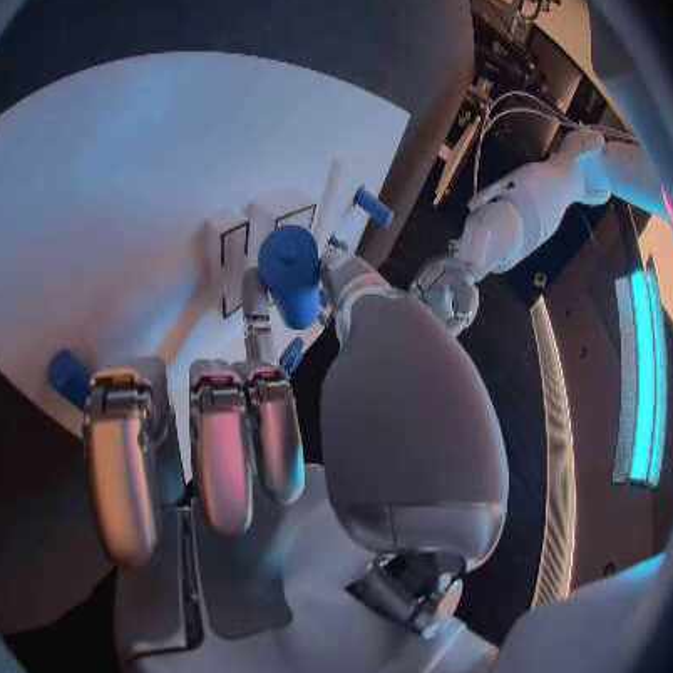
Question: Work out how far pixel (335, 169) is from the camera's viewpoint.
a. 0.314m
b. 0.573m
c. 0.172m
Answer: c

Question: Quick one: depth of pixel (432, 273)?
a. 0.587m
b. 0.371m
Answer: b

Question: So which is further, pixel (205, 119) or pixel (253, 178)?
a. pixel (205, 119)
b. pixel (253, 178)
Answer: b

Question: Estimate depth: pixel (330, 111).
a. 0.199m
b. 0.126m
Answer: b

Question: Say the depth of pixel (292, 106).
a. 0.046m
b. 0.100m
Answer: b

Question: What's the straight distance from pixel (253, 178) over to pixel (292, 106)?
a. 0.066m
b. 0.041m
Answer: b

